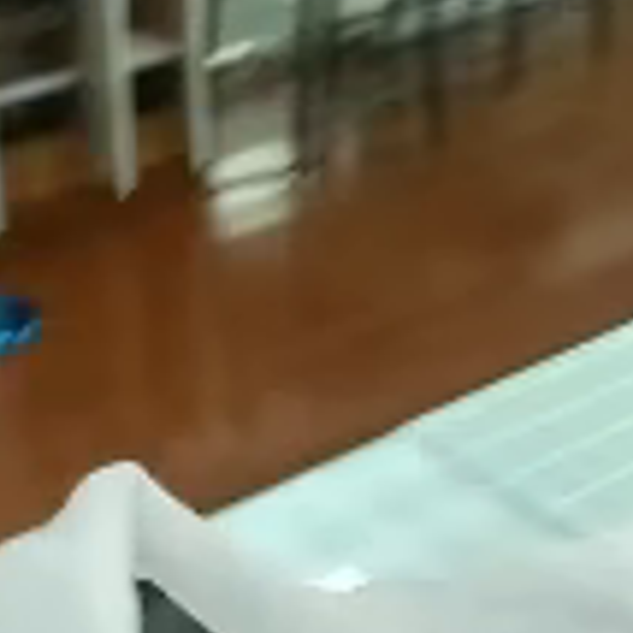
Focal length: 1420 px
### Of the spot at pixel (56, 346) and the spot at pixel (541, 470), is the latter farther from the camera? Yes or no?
no

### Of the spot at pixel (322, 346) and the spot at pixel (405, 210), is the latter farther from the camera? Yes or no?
yes

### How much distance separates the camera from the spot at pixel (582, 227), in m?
3.09 metres

